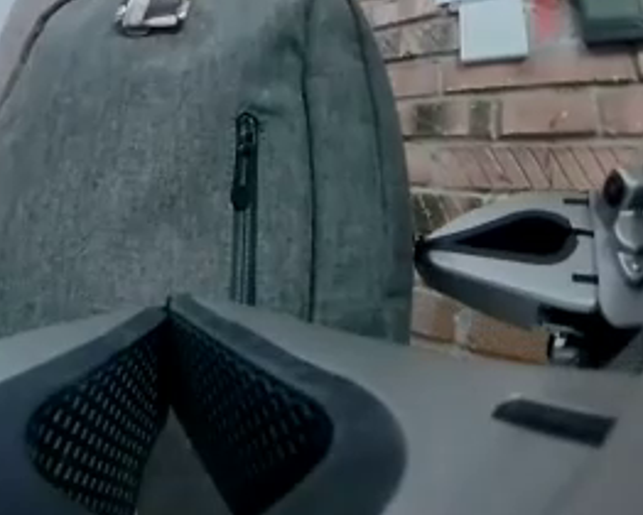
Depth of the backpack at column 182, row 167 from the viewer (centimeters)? Approx. 16.0 centimeters.
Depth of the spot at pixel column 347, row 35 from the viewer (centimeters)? Approx. 19.6 centimeters.
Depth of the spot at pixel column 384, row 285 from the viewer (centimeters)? Approx. 19.2 centimeters.
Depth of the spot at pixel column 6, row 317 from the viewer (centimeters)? Approx. 13.9 centimeters.
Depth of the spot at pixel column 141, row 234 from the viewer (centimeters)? Approx. 15.4 centimeters.
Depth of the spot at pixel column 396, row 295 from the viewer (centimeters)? Approx. 19.7 centimeters.
